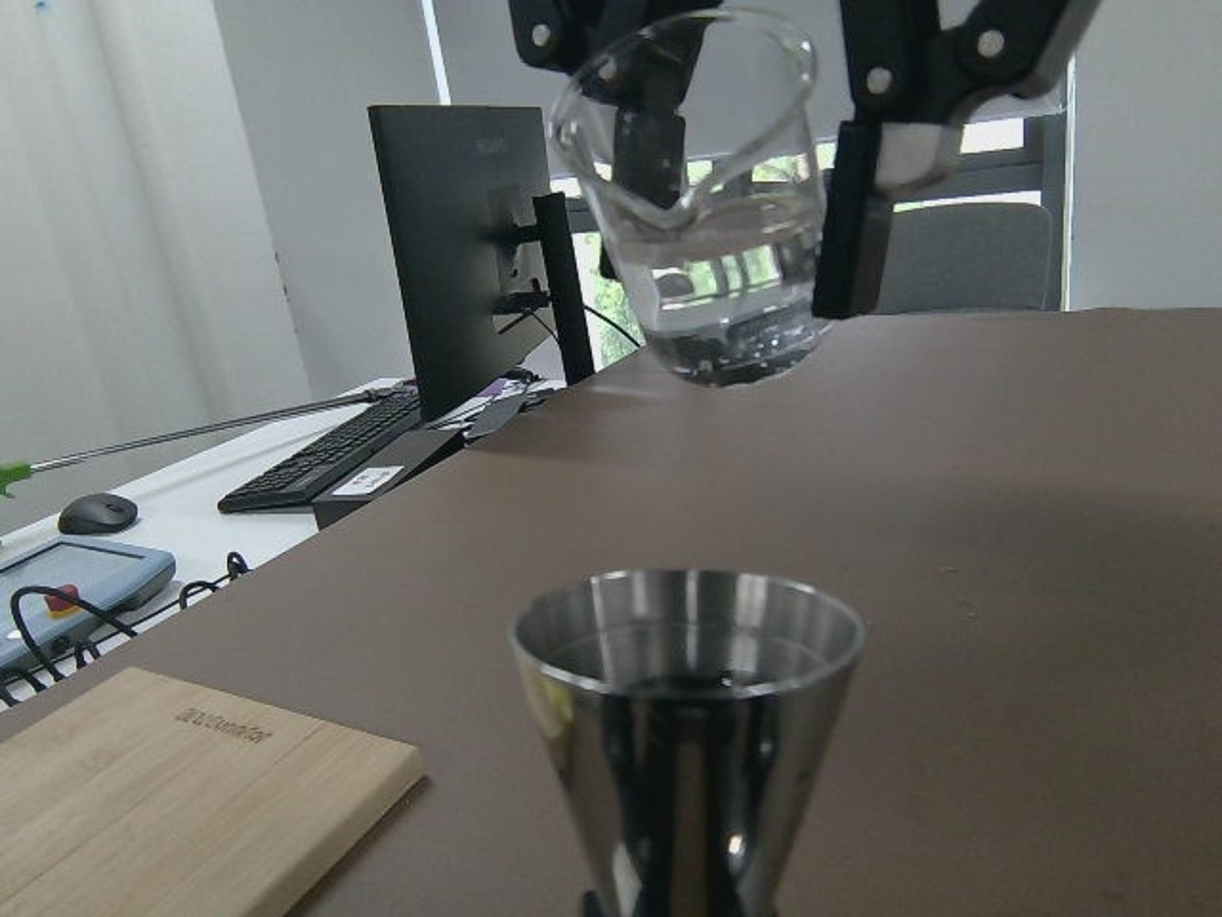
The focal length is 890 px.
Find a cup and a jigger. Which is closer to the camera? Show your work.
Cup: at (680, 128), depth ≈ 17.0 cm
Jigger: at (638, 640), depth ≈ 13.9 cm
Depths: 13.9 < 17.0
Closer: jigger
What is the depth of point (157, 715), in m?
0.49
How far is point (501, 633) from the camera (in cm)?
56.5
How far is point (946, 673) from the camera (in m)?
0.46
